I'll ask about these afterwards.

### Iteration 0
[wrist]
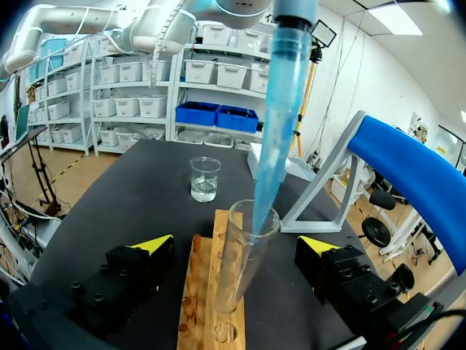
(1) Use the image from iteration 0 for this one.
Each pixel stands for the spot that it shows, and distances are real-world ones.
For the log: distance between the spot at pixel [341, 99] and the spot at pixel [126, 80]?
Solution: 9.5 ft.
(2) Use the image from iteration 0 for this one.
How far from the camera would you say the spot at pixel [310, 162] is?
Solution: 8.2 ft.

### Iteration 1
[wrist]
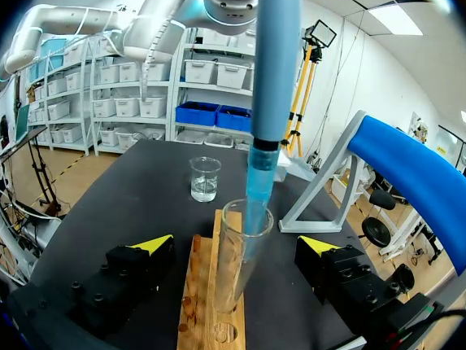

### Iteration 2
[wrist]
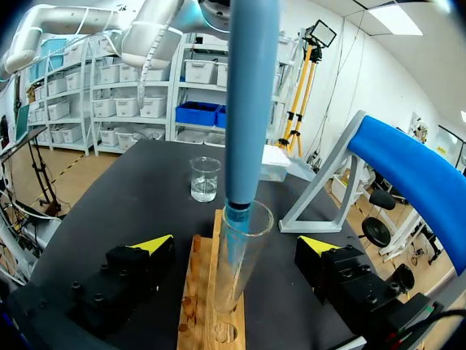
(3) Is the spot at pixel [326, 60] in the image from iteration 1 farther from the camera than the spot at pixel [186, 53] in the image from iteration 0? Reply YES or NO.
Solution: YES.

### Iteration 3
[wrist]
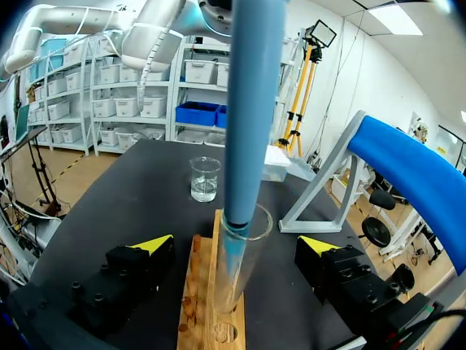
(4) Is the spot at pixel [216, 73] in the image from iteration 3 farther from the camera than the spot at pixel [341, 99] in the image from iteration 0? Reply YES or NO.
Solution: NO.
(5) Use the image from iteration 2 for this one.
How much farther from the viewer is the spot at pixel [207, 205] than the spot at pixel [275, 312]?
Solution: 0.6 ft.
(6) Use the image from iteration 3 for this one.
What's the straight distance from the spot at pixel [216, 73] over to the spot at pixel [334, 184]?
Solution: 6.3 ft.
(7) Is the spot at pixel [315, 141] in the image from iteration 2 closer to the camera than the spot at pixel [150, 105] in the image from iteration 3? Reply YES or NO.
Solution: NO.
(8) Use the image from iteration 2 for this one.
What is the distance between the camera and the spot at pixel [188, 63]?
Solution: 4.4 ft.
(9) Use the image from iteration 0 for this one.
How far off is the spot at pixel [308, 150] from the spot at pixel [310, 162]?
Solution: 0.7 ft.
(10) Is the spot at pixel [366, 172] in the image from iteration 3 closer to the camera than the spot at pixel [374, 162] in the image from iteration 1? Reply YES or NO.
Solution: NO.
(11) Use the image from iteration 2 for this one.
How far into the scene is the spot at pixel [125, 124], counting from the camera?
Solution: 6.3 ft.
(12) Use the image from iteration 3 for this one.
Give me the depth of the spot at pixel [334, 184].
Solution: 6.4 ft.
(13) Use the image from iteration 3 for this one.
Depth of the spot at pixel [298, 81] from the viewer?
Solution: 4.7 ft.
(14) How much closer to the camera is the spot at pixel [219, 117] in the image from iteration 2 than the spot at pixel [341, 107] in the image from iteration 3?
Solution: 1.5 ft.
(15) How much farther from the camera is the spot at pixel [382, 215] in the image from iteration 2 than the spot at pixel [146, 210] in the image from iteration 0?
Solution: 4.3 ft.
